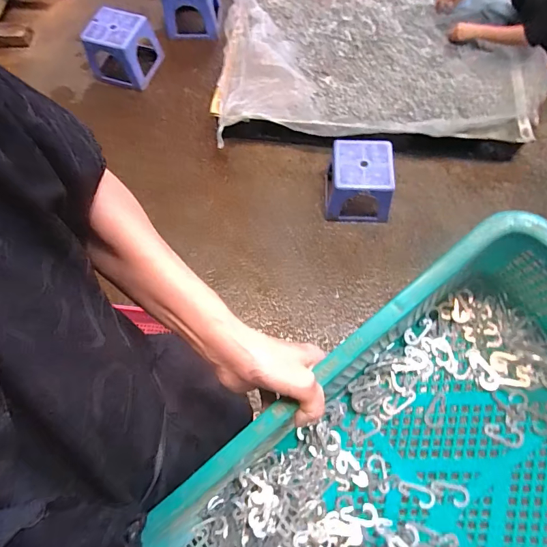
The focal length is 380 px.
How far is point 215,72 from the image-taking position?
180.7cm

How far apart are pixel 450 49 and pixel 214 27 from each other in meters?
1.11

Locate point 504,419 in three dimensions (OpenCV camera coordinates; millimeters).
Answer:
(236, 149, 382)

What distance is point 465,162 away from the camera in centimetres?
166.6

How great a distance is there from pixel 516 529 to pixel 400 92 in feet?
5.44

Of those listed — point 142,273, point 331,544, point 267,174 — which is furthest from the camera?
point 267,174

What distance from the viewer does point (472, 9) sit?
185.2 centimetres

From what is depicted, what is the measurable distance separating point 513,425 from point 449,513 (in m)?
0.11

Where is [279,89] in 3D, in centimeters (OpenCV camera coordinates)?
(2.7, -77.4, 160.2)

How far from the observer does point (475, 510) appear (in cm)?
37.5

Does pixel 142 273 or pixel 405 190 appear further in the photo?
pixel 405 190

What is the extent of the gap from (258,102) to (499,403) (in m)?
1.49

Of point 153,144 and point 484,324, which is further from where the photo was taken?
point 153,144

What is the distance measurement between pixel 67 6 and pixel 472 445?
2.68m

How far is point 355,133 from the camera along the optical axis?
1574 millimetres

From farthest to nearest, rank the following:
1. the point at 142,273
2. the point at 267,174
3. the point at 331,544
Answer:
the point at 267,174
the point at 331,544
the point at 142,273

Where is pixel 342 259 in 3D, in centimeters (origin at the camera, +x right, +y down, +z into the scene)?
(26.7, -5.5, 147.0)

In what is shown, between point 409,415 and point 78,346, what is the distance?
0.34 m

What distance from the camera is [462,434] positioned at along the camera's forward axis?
389 mm

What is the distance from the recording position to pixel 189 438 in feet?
1.31

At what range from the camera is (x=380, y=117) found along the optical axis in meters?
1.56

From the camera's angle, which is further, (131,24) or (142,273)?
(131,24)

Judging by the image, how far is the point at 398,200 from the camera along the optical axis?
160.1cm
